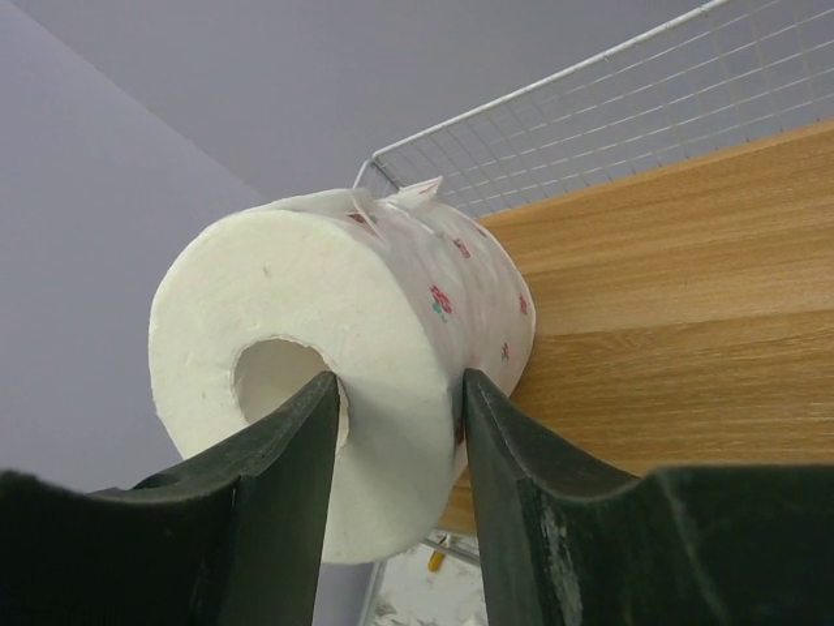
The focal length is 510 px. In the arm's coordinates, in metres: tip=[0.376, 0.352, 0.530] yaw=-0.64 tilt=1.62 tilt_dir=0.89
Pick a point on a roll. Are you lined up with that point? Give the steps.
Roll: pixel (392, 294)
Going straight down, the gripper lands at: (399, 383)
Error right in the picture ~ 0.019 m
Error up in the picture ~ 0.005 m
Picture right, in the arm's axes = (cos(yaw), sin(yaw)) = (cos(-0.64), sin(-0.64)) = (0.802, -0.597)
Picture up, in the arm's axes = (-sin(yaw), cos(yaw)) = (0.597, 0.802)
Move = error right * picture right + error up * picture up = 0.019 * (0.802, -0.597) + 0.005 * (0.597, 0.802) = (0.018, -0.007) m
New position = tip + move = (0.376, 0.352) + (0.018, -0.007) = (0.394, 0.345) m
Length of the move = sqrt(0.018**2 + (-0.007)**2) = 0.019 m
Lined up (within 0.02 m)? 0.019 < 0.02, so yes
